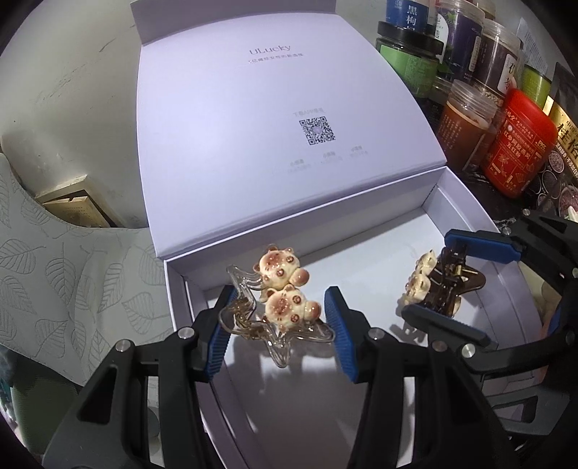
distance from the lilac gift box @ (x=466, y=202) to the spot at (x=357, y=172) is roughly 107 mm
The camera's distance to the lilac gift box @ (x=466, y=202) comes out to 135 mm.
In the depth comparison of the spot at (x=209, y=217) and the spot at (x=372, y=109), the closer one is the spot at (x=209, y=217).
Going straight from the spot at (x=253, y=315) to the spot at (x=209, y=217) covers 55 mm.
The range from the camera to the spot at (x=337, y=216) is 139 mm.
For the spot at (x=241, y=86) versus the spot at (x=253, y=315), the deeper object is the spot at (x=241, y=86).
